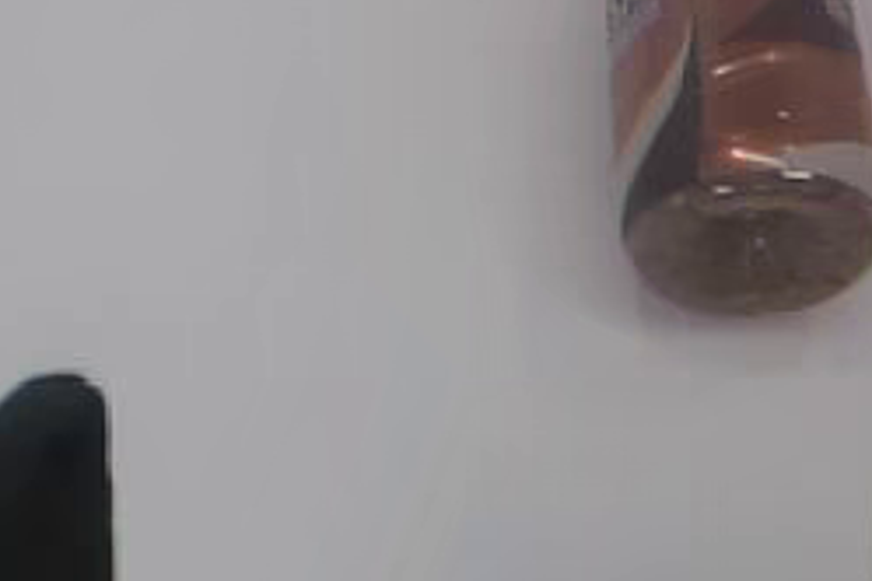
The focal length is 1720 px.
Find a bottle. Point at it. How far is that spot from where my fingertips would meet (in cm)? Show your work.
Where the fingertips would meet: at (500, 495), depth ≈ 12.0 cm
Bottle: at (740, 96), depth ≈ 35.9 cm
Forward = object depth − fingertip depth = 35.9 − 12.0 = 23.9 cm
Right of the fingertips ≈ 5.5 cm
Down from the fingertips ≈ -2.0 cm
Total distance = √(forward² + right² + down²) = √(23.9² + 5.5² + (-2.0)²) = 24.6 cm
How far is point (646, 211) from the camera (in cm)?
35.8
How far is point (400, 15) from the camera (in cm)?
44.6
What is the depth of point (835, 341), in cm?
38.5
